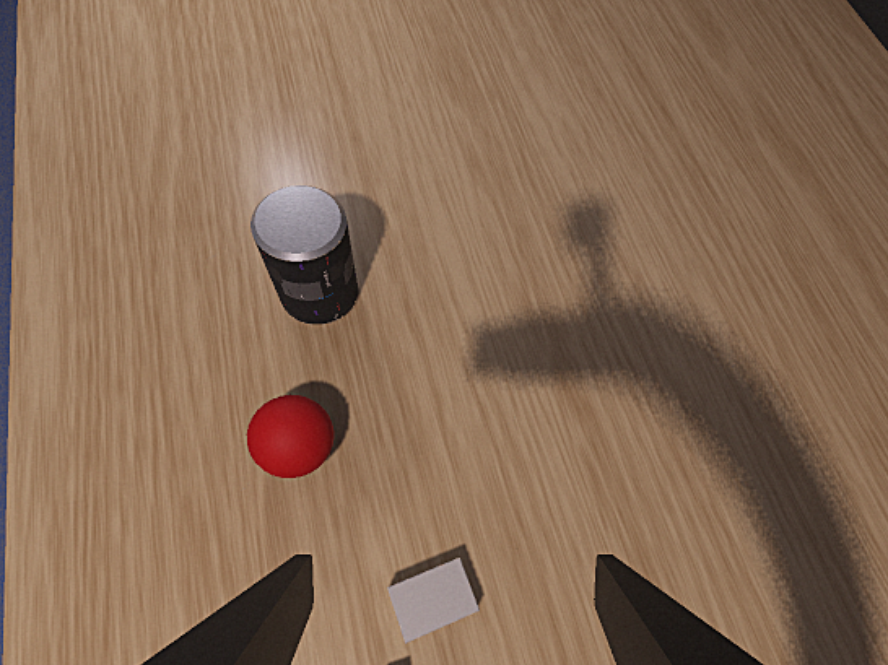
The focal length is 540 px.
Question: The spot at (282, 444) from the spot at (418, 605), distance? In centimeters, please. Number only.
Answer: 15.8

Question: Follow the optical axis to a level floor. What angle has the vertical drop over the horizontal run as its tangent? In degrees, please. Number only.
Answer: 62

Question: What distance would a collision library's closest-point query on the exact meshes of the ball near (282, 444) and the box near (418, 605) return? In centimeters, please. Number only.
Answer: 10.7

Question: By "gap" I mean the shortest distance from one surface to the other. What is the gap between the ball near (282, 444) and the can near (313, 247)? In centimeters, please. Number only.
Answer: 8.5

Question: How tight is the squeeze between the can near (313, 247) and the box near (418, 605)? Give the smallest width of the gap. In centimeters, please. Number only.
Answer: 24.2

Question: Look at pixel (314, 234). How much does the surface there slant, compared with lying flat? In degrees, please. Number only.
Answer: 0

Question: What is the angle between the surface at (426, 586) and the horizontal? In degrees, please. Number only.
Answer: 0

